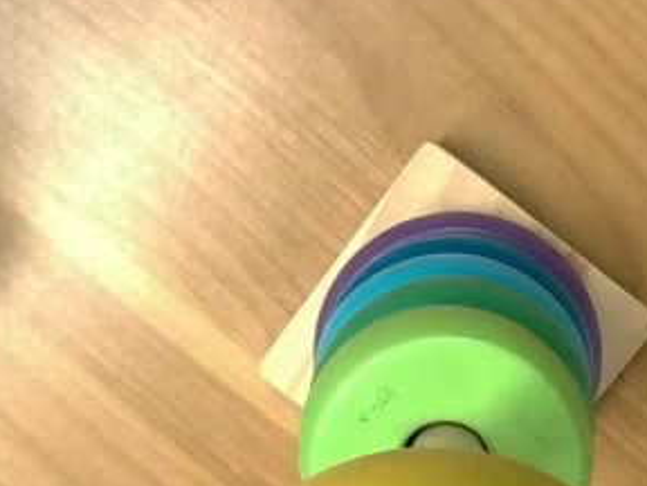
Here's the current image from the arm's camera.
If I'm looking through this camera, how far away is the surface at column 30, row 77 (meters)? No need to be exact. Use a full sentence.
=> From the viewpoint of this photo, the surface at column 30, row 77 is 0.28 m away.
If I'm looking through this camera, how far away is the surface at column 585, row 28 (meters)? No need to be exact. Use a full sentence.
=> From the viewpoint of this photo, the surface at column 585, row 28 is 0.25 m away.
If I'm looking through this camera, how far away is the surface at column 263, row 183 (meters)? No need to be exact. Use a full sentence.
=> From the viewpoint of this photo, the surface at column 263, row 183 is 0.27 m away.
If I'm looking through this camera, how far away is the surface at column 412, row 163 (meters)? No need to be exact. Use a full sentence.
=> From the viewpoint of this photo, the surface at column 412, row 163 is 0.24 m away.
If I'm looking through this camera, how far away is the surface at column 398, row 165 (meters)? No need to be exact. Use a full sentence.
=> From the viewpoint of this photo, the surface at column 398, row 165 is 0.26 m away.
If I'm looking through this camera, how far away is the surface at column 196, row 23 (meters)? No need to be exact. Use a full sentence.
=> From the viewpoint of this photo, the surface at column 196, row 23 is 0.27 m away.
